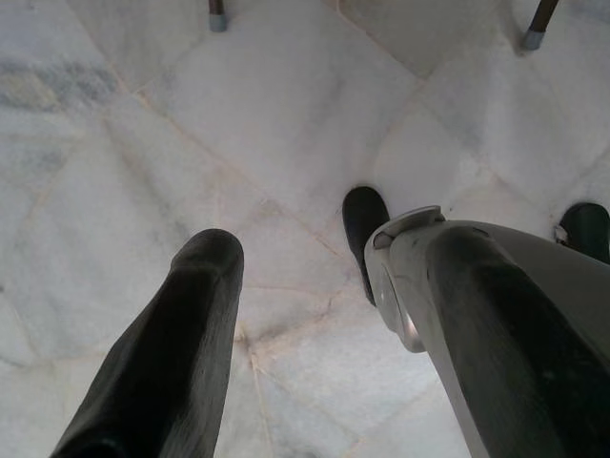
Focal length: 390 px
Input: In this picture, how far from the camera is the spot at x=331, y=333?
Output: I'd say 62.2 centimetres.
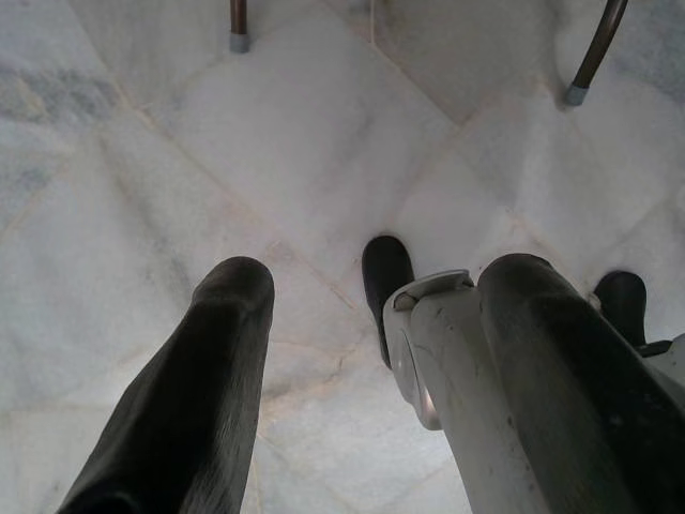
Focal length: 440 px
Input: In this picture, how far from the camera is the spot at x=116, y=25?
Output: I'd say 59.5 centimetres.
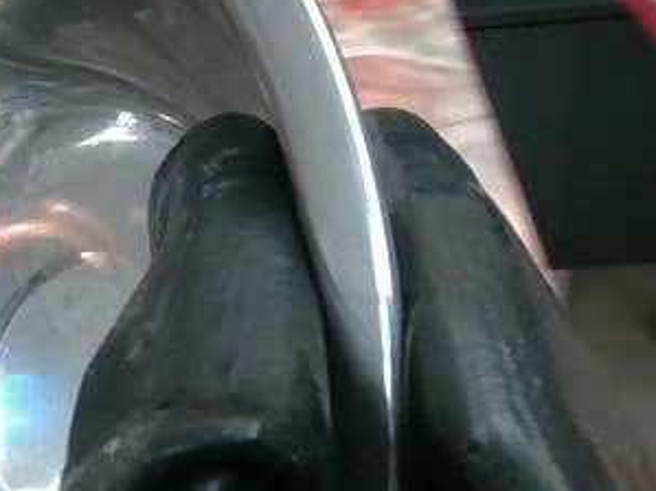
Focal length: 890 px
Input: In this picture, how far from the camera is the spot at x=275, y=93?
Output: I'd say 6.9 centimetres.
